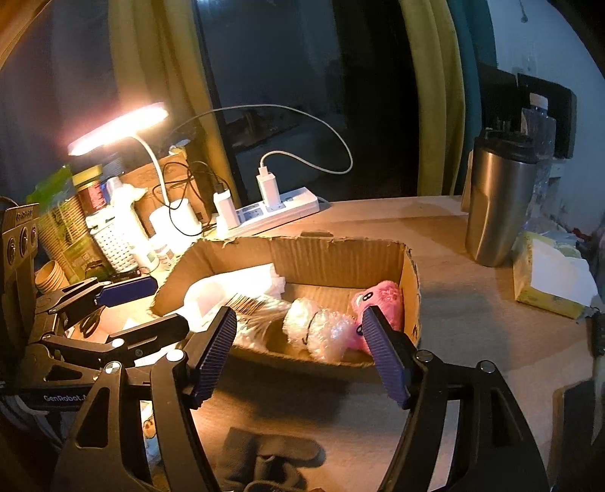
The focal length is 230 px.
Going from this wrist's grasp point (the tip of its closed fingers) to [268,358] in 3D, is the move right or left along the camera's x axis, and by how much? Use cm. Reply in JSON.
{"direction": "left", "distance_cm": 2.5}

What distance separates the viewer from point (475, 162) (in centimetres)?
20.2

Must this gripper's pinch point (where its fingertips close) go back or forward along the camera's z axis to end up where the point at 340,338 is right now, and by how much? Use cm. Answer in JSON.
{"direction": "forward", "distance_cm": 5.7}

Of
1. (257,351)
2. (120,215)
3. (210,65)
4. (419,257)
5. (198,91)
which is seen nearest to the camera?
(257,351)

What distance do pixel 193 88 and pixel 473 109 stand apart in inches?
36.15

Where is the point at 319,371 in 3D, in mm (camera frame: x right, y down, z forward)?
(17, 99, 168)

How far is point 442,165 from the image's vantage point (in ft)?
2.274

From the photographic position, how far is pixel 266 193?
1.332 ft

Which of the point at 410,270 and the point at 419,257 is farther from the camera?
the point at 419,257

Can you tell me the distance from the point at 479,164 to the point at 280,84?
2.158ft

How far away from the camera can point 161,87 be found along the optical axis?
403 millimetres

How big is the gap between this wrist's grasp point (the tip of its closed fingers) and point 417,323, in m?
0.087

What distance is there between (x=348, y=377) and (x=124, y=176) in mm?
501

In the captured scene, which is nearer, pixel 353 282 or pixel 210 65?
pixel 353 282

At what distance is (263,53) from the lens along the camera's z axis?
0.543 meters

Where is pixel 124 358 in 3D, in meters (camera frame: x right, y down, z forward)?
(-0.093, 0.059, 0.088)

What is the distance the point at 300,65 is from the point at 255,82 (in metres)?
0.164

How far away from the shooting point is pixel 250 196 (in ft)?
2.111

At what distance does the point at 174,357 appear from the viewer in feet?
0.229

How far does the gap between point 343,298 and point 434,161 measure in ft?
2.343

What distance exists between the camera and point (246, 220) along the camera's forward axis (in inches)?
15.75

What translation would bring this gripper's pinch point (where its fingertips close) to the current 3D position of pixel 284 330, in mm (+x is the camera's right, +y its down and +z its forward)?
(-14, 40, 78)

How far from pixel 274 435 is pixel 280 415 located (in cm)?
2.1

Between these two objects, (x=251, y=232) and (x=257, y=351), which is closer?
(x=257, y=351)

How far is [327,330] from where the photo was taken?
7.43 inches

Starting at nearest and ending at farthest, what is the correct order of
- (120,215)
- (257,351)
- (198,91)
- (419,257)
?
(257,351), (419,257), (120,215), (198,91)

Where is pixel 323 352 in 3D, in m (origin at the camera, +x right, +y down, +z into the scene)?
(0.021, 0.090, 0.186)
